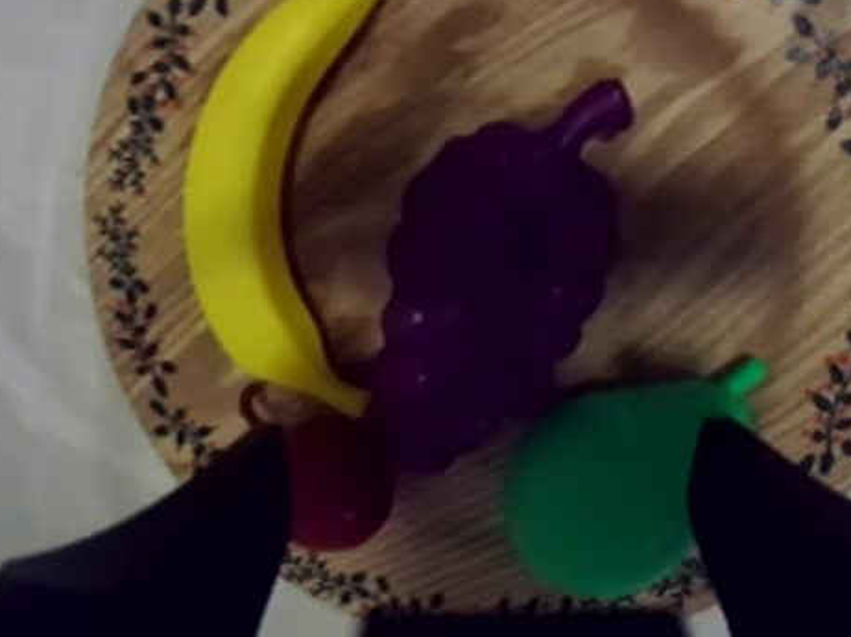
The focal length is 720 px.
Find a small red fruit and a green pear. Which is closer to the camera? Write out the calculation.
Small red fruit: at (338, 492), depth ≈ 23.5 cm
Green pear: at (611, 492), depth ≈ 20.1 cm
Comparison: 20.1 < 23.5
Closer: green pear
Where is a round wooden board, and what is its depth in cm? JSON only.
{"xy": [743, 167], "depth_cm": 22.6}
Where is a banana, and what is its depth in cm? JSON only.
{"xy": [251, 204], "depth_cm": 22.8}
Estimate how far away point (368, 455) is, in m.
0.25
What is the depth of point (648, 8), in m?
0.22
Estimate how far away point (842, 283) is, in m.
0.22
